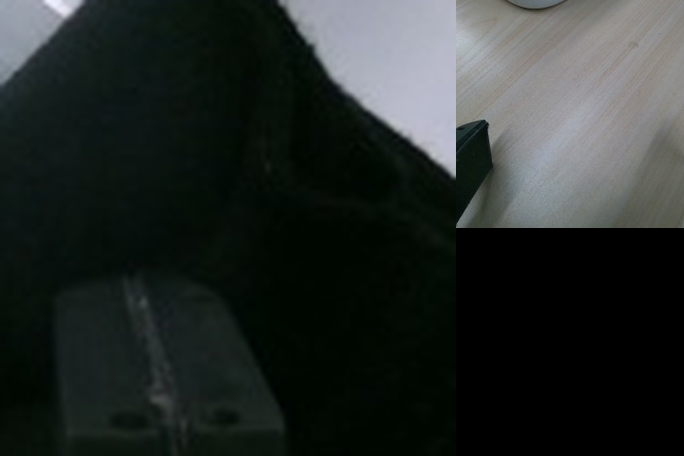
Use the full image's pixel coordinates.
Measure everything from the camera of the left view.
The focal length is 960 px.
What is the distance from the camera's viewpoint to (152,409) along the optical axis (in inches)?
3.13

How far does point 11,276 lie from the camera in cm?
10.1

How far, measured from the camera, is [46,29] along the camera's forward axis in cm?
13.4

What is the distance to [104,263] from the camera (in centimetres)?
10.5

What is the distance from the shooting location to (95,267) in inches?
4.12

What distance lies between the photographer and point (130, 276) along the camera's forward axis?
0.344 feet

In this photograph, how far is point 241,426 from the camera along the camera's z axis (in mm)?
78

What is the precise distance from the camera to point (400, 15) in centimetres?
18.8
